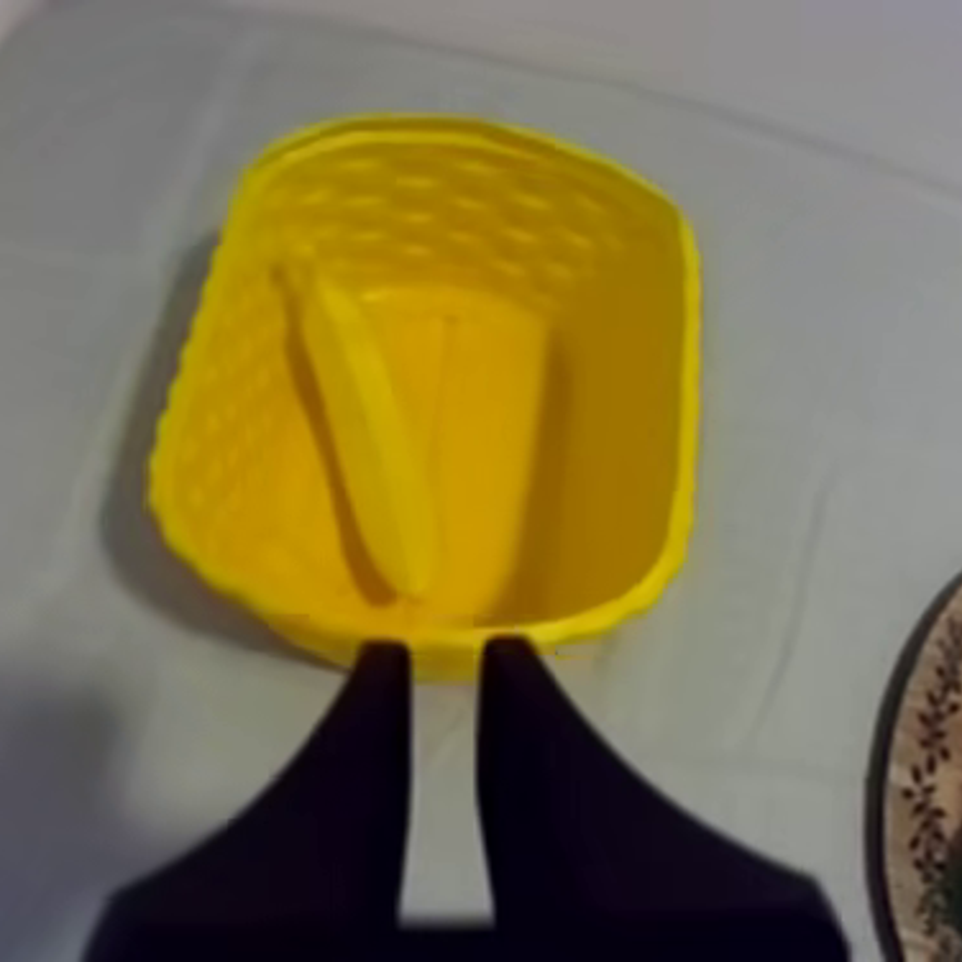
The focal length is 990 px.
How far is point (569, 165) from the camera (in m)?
0.433
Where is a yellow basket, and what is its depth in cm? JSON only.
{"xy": [648, 385], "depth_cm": 40.7}
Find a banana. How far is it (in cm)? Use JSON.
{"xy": [374, 449], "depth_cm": 45.9}
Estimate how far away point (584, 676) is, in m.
0.447
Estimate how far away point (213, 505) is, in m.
0.388
